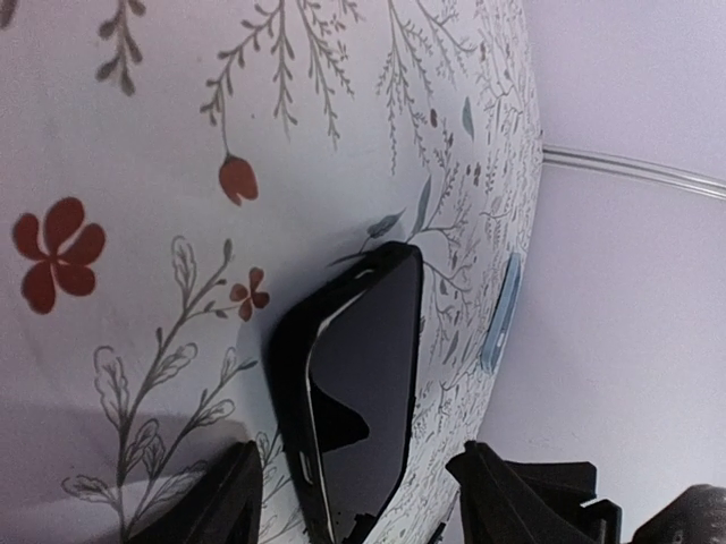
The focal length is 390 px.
Query: I need to know which of pixel (x=199, y=263) and pixel (x=509, y=28) is farther from the camera. Reply in plain English.
Result: Farther: pixel (x=509, y=28)
Query: Depth-wise, pixel (x=129, y=408) or pixel (x=515, y=439): which comes first? Reply in plain English.
Result: Should be pixel (x=129, y=408).
Query: Quick one: depth of pixel (x=594, y=285), in inches? Reply in plain English.
Result: The camera is 25.5 inches from pixel (x=594, y=285).
Query: Pixel (x=293, y=203) — depth, in inches? Reply in plain English.
Result: Estimated at 3.6 inches.
Query: What's the z-distance of pixel (x=559, y=526) from the camera, in inches? Reply in plain English.
Result: Maybe 2.1 inches.
